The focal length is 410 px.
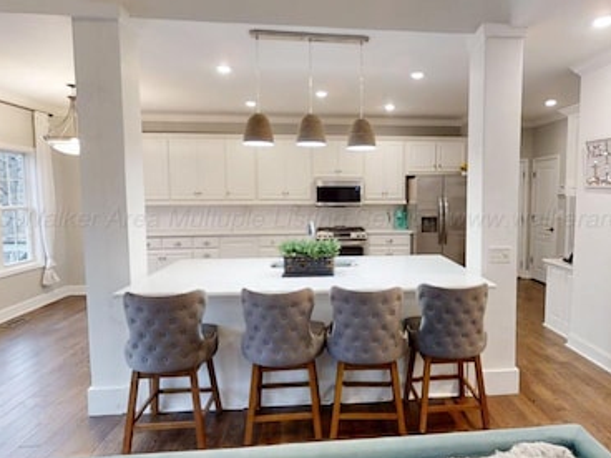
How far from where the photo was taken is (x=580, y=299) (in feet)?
11.7

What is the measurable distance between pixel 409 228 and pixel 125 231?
4.18 meters

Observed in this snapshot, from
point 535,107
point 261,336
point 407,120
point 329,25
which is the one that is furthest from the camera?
point 407,120

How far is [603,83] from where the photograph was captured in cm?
319

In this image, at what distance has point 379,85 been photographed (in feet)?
14.1

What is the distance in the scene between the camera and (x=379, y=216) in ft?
20.4

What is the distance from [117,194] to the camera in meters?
2.86

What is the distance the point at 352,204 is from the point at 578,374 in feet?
11.9

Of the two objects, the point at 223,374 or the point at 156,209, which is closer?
the point at 223,374

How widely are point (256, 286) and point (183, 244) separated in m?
3.46

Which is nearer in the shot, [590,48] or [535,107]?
[590,48]

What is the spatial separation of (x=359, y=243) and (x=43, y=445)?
4.00 m

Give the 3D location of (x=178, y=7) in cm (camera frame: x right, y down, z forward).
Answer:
(-81, -147, 281)

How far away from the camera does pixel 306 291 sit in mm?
2348

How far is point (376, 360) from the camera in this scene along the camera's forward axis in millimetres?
2360

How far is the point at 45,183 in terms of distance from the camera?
5.77 m

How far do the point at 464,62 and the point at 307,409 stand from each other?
3089 millimetres

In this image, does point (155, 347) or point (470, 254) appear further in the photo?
point (470, 254)

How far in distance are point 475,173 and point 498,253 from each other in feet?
2.00

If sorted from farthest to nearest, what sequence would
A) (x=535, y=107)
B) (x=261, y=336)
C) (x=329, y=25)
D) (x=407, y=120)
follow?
(x=407, y=120) > (x=535, y=107) > (x=329, y=25) > (x=261, y=336)

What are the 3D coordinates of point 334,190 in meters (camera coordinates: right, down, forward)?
(0.45, -0.56, 5.88)

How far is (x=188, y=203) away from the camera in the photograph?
6065 mm

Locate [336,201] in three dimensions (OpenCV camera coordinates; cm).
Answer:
(48, -39, 587)
